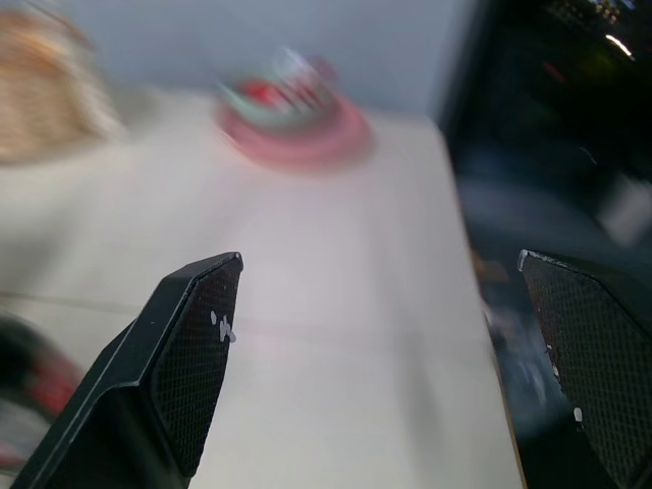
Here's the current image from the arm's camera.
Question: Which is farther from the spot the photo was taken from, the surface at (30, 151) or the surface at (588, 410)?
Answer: surface at (30, 151)

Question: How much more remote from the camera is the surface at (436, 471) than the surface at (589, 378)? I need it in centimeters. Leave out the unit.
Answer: 19.5

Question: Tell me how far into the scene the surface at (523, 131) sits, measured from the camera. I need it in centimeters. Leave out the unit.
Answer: 89.3

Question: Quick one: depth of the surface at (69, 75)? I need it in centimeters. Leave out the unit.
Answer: 44.4

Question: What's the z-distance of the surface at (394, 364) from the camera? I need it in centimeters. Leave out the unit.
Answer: 32.7

